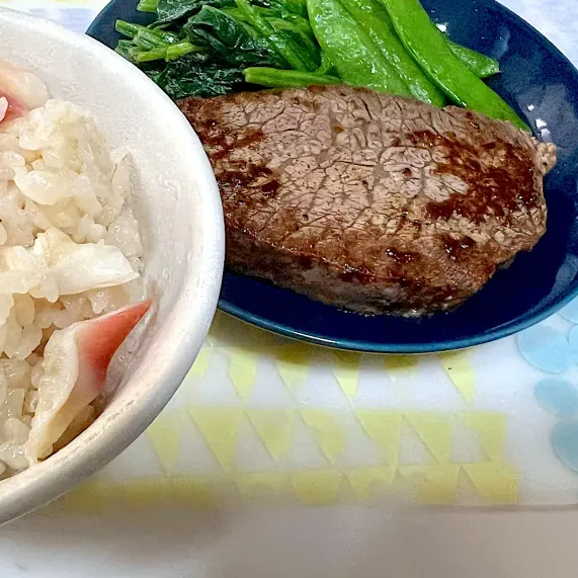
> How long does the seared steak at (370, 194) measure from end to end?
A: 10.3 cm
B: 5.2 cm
A
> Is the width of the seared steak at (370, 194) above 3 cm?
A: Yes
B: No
A
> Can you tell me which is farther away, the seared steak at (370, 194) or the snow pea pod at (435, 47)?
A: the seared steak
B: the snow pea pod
B
